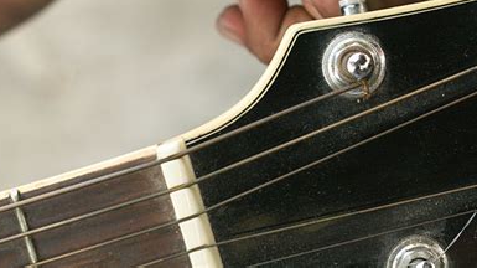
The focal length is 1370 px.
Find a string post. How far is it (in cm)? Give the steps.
Pixel: (353, 62)
Endpoints: (322, 62), (384, 63)
Apparent size = sqrt((384 - 322)**2 + (63 - 62)**2) = 62 px
Real size ~ 1.4 cm
Depth = focal length * real size / apparent size = 1370 * 1.4 / 62 = 30.9 cm
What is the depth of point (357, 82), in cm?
31.3
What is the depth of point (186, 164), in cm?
31.2
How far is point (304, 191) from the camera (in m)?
0.315
